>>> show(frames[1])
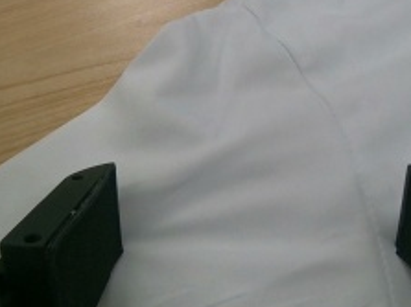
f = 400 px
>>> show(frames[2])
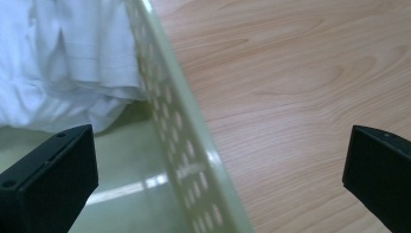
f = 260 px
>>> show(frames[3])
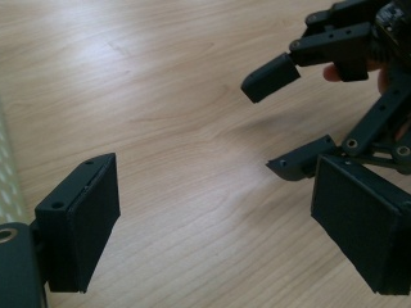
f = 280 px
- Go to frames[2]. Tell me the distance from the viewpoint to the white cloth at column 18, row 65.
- 6.3 in
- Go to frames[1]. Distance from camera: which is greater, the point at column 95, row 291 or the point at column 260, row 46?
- the point at column 260, row 46
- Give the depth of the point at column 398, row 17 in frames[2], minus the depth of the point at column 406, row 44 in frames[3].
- 6.2 in
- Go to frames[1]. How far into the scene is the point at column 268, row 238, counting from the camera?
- 4.1 in
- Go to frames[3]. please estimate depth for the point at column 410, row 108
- 5.9 in
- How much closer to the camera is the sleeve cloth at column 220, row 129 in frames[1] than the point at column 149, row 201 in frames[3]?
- 2.8 in
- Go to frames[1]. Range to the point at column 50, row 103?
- 5.1 in
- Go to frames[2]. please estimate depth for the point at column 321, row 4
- 11.7 in
